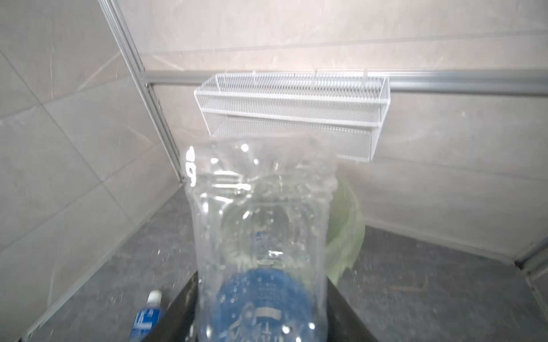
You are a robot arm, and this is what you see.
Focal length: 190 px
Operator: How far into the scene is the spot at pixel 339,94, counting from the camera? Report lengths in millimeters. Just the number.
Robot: 442
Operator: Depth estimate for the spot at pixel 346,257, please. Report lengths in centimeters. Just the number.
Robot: 27.9
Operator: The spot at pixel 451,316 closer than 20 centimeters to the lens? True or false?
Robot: False
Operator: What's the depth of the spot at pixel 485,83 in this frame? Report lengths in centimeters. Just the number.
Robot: 34.7
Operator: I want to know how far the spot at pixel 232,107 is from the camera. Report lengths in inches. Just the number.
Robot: 19.2
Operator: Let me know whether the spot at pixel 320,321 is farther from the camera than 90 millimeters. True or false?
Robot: False
